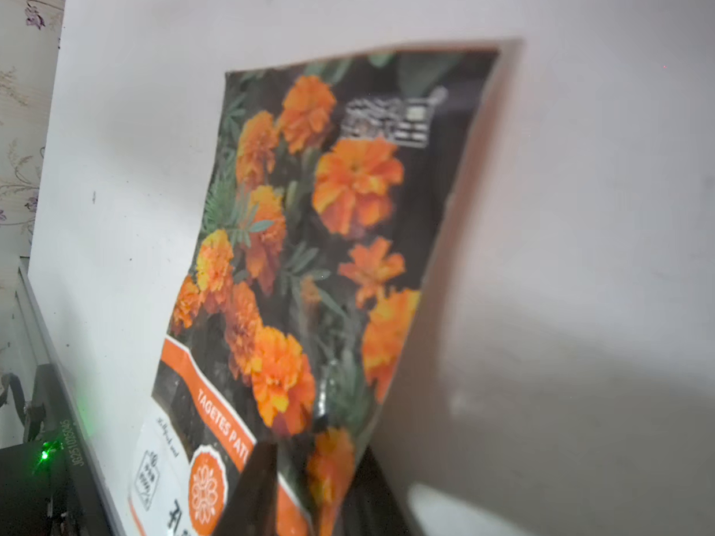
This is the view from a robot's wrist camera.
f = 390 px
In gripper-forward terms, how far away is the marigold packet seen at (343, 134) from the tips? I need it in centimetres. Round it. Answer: 3 centimetres.
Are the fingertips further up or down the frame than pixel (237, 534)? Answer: The fingertips are further up in the frame.
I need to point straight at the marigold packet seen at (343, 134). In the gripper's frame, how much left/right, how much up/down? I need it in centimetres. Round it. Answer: 1 centimetre right; 7 centimetres up.
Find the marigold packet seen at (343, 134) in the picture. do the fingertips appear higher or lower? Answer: The fingertips are lower in the picture.
